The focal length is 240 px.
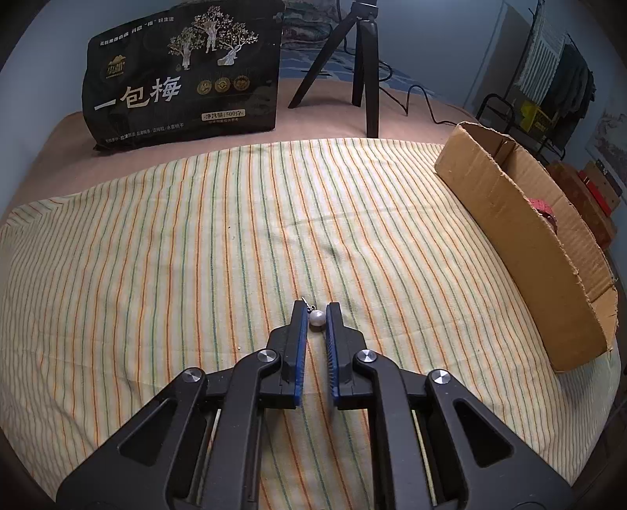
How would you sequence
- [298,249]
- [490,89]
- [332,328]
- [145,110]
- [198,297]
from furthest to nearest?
[490,89]
[145,110]
[298,249]
[198,297]
[332,328]

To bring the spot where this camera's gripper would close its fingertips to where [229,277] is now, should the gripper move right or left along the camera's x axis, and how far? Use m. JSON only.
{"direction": "left", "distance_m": 0.047}

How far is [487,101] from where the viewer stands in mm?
1214

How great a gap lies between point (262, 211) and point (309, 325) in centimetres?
8.3

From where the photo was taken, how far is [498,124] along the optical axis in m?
1.628

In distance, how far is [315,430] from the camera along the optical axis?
0.291 feet

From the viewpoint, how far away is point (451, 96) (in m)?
1.465

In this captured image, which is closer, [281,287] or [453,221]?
[281,287]

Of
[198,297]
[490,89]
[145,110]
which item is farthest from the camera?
[490,89]

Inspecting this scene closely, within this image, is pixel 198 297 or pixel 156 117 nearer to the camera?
pixel 198 297

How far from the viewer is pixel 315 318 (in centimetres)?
11.9

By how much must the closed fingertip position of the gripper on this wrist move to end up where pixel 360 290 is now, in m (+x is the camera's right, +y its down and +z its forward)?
(0.027, -0.010, 0.005)

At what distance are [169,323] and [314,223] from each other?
11.0 centimetres

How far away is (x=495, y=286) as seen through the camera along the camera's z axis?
0.496 feet

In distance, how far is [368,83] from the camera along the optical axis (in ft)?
0.755

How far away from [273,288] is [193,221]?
0.074 meters

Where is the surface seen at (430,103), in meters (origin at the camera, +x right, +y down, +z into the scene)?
(0.267, -0.330, 0.436)

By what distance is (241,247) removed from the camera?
0.467ft

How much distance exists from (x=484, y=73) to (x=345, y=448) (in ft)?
7.881

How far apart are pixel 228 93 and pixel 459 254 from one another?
0.845 feet

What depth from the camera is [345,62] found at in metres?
0.657

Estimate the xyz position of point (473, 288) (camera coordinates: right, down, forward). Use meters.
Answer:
(0.116, 0.030, 0.147)

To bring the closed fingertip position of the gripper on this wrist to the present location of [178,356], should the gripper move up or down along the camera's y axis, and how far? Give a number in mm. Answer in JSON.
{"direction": "down", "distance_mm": 20}

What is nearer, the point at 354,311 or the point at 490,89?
the point at 354,311

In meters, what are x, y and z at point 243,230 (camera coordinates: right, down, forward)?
(-0.045, -0.011, 0.150)

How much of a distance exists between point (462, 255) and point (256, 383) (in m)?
0.171

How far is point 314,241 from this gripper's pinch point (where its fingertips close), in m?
0.045
